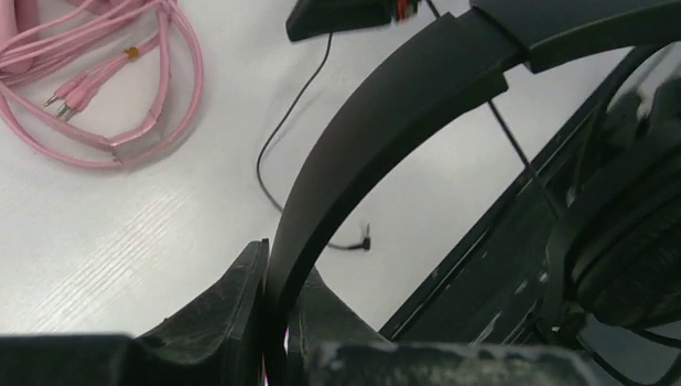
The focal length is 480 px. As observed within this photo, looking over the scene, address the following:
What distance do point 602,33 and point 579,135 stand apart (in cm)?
58.8

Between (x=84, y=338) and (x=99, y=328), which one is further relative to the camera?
(x=99, y=328)

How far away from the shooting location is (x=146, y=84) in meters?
0.449

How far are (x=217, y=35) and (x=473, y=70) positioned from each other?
45.6 cm

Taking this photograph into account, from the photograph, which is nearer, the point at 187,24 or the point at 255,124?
the point at 187,24

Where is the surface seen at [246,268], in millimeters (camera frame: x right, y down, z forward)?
(-23, 18, 115)

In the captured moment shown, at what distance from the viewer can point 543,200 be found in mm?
569

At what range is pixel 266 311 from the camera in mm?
103

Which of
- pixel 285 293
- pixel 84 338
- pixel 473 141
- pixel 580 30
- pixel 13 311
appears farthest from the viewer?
pixel 473 141

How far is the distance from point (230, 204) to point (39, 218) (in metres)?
0.170

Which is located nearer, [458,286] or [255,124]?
[255,124]

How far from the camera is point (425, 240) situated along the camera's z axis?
0.516m

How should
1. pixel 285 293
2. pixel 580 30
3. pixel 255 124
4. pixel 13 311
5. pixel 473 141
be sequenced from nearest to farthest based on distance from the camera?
pixel 580 30 → pixel 285 293 → pixel 13 311 → pixel 255 124 → pixel 473 141

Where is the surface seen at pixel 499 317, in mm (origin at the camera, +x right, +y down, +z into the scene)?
(169, 133, 524)

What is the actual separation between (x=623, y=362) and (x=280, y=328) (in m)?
0.583

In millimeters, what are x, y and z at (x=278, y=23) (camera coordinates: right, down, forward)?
(-67, -180, 505)

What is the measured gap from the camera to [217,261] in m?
0.443

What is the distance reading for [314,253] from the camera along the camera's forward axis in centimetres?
8.9

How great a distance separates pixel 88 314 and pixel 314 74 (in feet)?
1.052

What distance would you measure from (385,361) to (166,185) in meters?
0.439

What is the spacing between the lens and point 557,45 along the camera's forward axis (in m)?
0.071

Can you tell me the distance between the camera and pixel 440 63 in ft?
0.258

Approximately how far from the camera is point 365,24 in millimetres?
375
